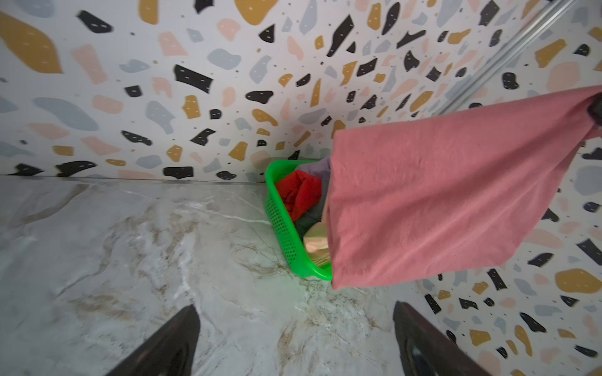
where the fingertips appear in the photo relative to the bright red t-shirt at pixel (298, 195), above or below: below
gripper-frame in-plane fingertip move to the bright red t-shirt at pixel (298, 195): right by 0.3 inches / down by 3.8 inches
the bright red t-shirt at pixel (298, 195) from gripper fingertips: 12.8 inches
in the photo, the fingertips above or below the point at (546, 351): above
